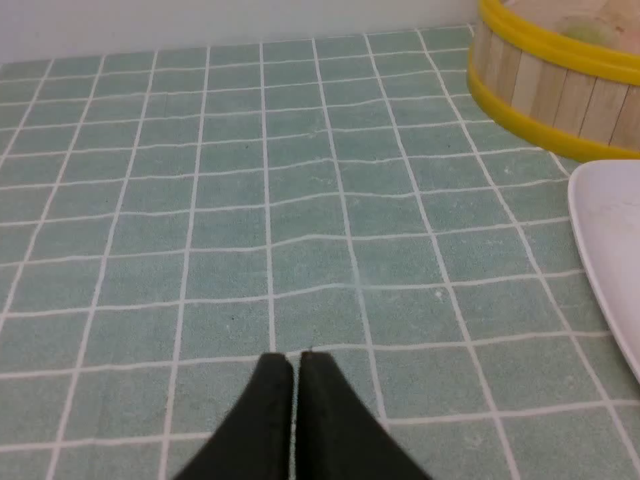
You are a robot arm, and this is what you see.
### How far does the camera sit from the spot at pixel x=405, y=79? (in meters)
The distance from the camera to the spot at pixel x=405, y=79 is 0.498 meters.

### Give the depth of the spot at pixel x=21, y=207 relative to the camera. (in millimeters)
Measured from the camera, the spot at pixel x=21, y=207 is 383 millimeters away.

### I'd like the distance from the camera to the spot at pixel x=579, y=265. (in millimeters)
The camera is separated from the spot at pixel x=579, y=265 by 332 millimeters.

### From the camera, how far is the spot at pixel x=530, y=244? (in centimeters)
From the viewpoint of this photo, the spot at pixel x=530, y=244 is 34.6 centimeters away.

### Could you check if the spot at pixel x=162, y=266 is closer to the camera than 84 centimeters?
Yes.

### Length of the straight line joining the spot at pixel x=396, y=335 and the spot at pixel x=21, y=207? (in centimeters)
The segment joining the spot at pixel x=396, y=335 and the spot at pixel x=21, y=207 has a length of 25.7 centimeters.

